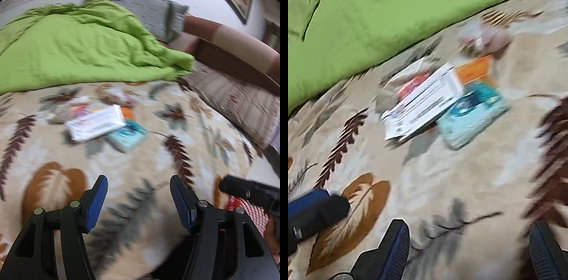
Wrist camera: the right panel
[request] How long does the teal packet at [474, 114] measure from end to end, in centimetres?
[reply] 7.9 centimetres.
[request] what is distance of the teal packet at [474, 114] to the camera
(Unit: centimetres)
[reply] 29.8 centimetres.
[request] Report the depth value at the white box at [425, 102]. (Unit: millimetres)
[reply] 347 millimetres.
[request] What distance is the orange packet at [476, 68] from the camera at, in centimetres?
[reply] 34.2 centimetres.
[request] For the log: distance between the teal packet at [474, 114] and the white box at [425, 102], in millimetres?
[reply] 80 millimetres.
